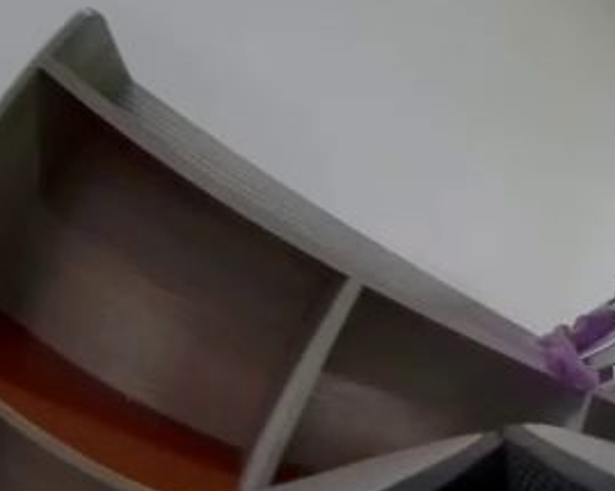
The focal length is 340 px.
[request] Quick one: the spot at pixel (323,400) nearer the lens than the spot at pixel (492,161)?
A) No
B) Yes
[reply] B)
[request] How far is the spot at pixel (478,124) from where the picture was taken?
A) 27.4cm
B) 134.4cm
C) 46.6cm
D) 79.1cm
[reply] C)
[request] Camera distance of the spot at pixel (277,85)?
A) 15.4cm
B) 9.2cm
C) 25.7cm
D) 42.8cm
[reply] D)
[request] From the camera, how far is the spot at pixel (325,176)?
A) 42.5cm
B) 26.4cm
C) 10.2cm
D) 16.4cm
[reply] A)
